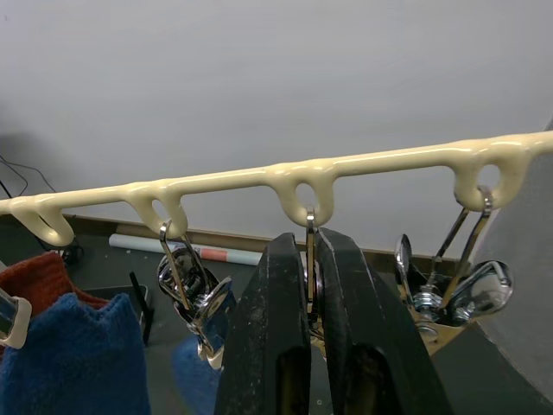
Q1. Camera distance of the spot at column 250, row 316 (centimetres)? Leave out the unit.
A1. 6.6

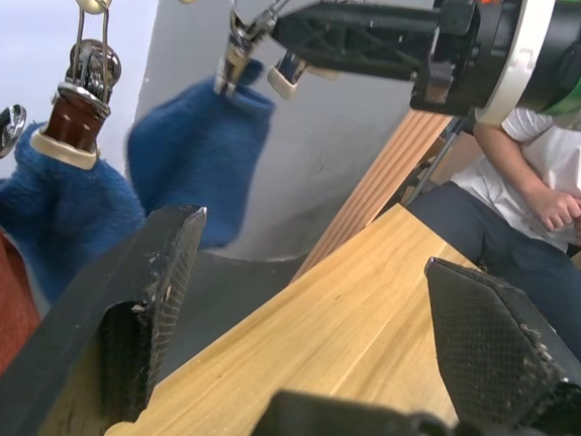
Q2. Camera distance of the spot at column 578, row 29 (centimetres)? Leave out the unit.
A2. 16.4

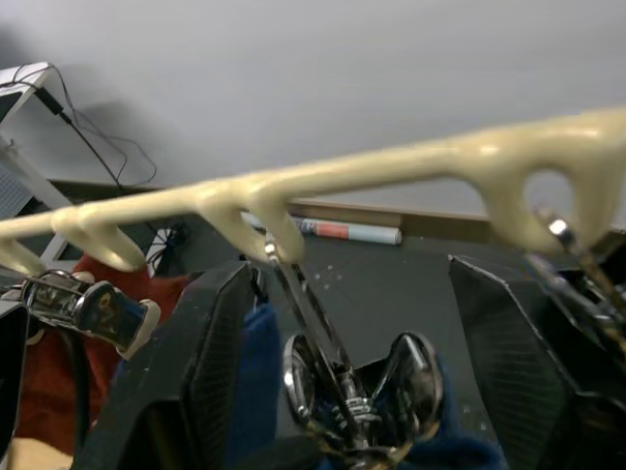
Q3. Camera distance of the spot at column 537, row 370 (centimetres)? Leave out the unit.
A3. 6.5

